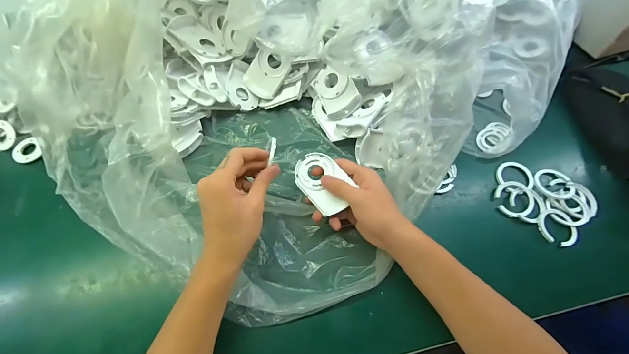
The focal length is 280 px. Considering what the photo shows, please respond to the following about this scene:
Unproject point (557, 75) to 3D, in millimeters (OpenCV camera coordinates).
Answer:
(385, -161, 443)

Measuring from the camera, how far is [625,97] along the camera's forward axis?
435 millimetres

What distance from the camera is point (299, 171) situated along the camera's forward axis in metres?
0.359

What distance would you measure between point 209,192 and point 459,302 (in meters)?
0.286

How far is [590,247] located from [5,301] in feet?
2.466

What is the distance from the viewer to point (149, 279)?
349mm

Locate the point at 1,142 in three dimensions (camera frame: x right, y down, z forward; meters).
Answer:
(-0.485, -0.054, 0.433)

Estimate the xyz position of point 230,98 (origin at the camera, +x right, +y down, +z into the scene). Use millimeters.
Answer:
(-128, -119, 423)

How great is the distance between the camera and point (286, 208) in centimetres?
37.8

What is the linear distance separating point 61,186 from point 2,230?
103 mm

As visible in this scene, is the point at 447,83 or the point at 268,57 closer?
the point at 447,83

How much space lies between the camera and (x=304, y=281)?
0.345 meters

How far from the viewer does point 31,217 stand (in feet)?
1.278

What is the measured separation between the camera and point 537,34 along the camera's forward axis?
1.524 ft

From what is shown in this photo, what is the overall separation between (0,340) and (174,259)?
0.208 meters

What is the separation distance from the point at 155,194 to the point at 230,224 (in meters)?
0.161

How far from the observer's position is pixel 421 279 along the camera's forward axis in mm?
319

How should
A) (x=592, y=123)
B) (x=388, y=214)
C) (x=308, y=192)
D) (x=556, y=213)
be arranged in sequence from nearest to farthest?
(x=388, y=214), (x=308, y=192), (x=556, y=213), (x=592, y=123)

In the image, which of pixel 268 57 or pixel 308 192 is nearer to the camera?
pixel 308 192

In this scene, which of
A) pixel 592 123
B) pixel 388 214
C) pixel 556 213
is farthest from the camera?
pixel 592 123

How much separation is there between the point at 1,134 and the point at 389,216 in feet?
1.942

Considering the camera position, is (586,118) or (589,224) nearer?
(589,224)

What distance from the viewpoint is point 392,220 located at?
0.313 m
